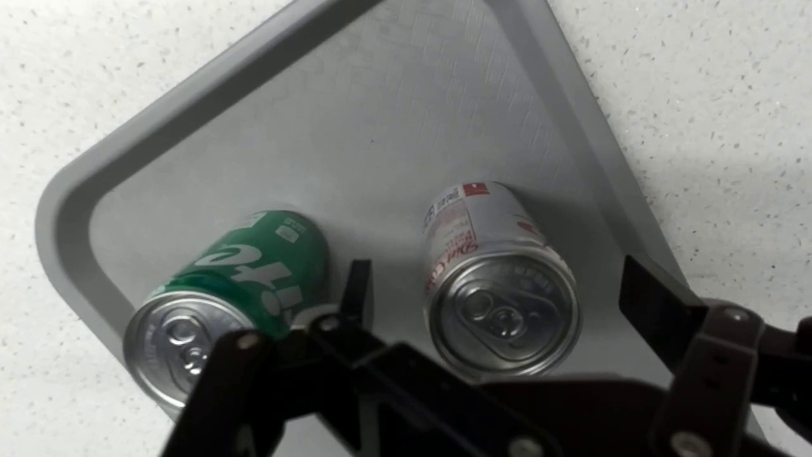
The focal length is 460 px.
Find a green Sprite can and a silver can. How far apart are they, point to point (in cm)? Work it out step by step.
Green Sprite can: pixel (252, 281), depth ≈ 18.1 cm
Silver can: pixel (503, 311), depth ≈ 16.2 cm
Gap in the image plane ≈ 9.5 cm
Depth gap = 18.1 - 16.2 = 1.9 cm
Distance = √(gap in the image plane² + depth gap²) = √(9.5² + 1.9²) = 9.7 cm
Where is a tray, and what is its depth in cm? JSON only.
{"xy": [331, 129], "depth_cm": 24.8}
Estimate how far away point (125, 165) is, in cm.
25.1
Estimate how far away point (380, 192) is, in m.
0.258
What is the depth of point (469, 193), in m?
0.222
